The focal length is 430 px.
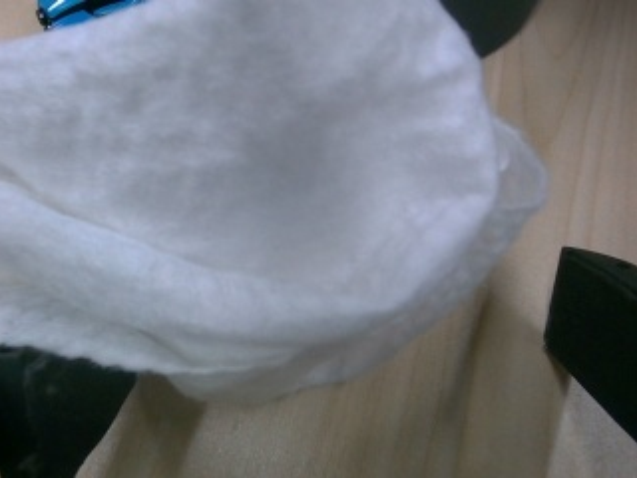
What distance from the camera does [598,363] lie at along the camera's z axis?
0.076 m

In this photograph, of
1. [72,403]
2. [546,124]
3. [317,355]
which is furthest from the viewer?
[546,124]

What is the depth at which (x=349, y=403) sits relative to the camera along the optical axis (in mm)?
93

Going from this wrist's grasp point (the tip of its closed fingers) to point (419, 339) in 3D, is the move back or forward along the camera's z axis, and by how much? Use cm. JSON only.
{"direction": "back", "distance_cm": 1.8}

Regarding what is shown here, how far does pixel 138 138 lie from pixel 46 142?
0.020m

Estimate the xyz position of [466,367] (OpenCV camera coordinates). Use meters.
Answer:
(0.033, 0.029, 0.097)

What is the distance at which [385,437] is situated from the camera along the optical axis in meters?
0.090

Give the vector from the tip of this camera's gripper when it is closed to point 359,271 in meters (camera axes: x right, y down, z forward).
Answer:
(0.002, -0.001, -0.027)

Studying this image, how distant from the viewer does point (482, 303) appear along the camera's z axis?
103 millimetres

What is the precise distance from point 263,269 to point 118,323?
2.9cm

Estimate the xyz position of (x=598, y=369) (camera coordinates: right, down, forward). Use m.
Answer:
(0.049, 0.023, 0.076)

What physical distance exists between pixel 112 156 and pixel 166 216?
18mm

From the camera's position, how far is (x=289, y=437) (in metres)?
0.090

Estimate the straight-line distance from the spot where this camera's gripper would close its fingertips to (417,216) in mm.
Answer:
28

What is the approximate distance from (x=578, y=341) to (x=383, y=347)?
0.116ft

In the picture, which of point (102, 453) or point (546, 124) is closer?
point (102, 453)

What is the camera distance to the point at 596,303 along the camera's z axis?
0.246ft

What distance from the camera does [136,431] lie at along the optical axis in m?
0.089

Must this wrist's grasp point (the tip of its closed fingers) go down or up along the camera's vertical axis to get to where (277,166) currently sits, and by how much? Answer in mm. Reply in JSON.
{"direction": "up", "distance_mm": 24}

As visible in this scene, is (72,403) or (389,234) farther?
(389,234)

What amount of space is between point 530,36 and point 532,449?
0.131 metres

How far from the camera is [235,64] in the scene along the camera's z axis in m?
0.100

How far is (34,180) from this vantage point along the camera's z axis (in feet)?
0.301

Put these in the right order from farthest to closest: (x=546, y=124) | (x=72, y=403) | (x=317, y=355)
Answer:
(x=546, y=124), (x=317, y=355), (x=72, y=403)

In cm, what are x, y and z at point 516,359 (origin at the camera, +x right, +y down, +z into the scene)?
(4.5, 2.7, 9.9)

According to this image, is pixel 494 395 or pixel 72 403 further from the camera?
pixel 494 395

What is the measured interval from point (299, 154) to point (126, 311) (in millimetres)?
50
